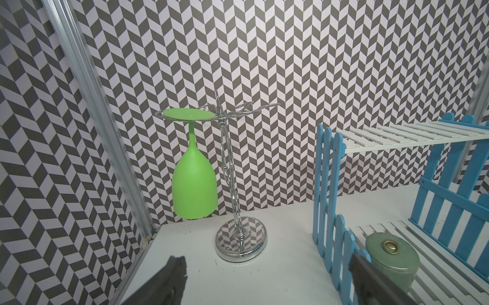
| hand lateral shift for the sage-green canister | Right: 24 centimeters. |
| the sage-green canister forward separation from the jaw tips along the gripper's axis | 14 centimeters. |
